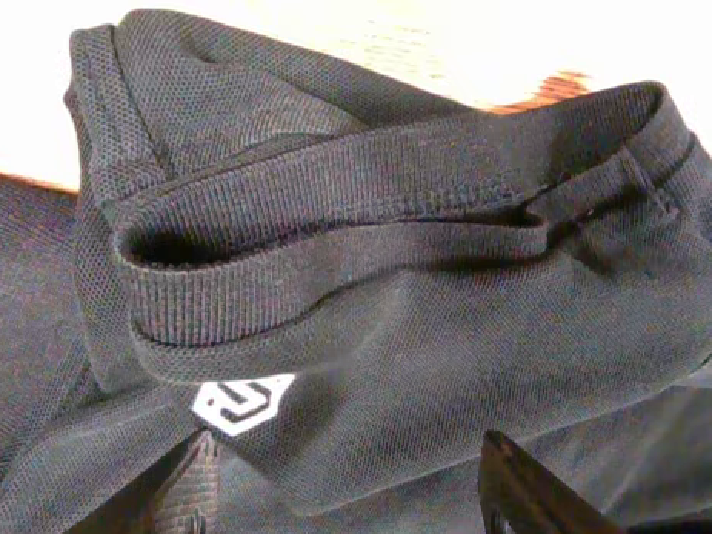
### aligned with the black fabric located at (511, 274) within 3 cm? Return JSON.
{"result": false}

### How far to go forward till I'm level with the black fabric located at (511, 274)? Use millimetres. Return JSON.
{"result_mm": 61}

